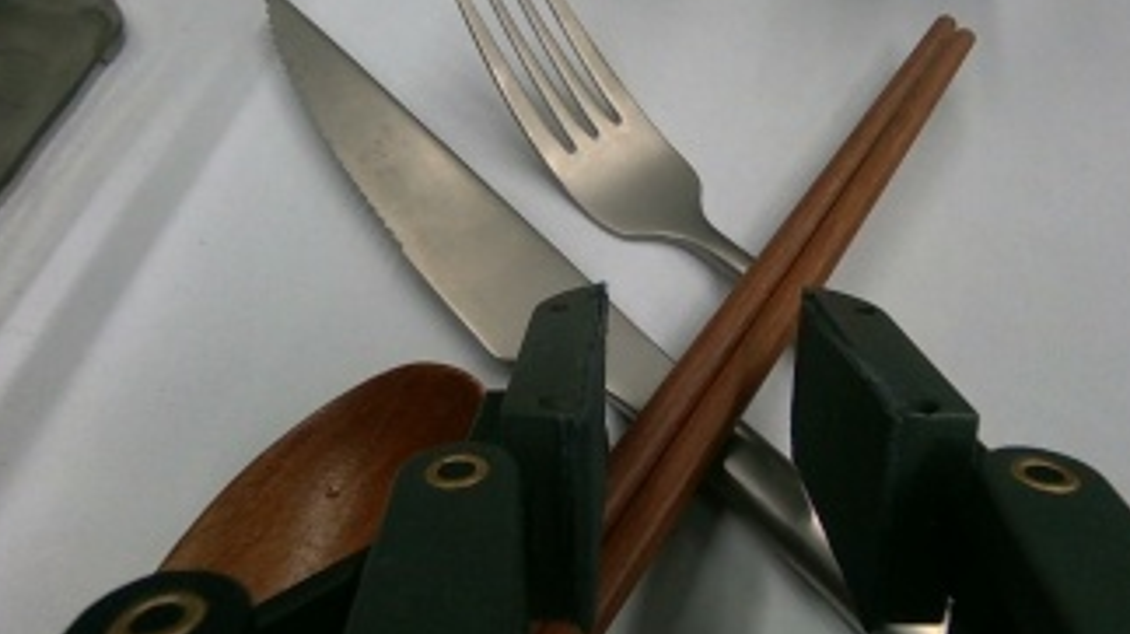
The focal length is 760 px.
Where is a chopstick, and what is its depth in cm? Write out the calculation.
Position in the image: (666, 453)
Endpoints: (696, 338), (762, 379)
Span in the image = √((762 - 696)² + (379 - 338)²) = 78 px
Real span ≈ 1.1 cm
Distance from the camera = focal length × real span / span in the image = 760 × 1.1 / 78 = 10.7 cm
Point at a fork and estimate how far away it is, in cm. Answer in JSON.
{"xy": [627, 180], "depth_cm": 14.4}
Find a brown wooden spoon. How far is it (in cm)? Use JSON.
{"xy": [295, 516], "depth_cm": 9.9}
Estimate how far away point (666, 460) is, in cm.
10.6
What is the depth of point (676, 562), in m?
0.112
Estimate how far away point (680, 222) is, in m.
0.140
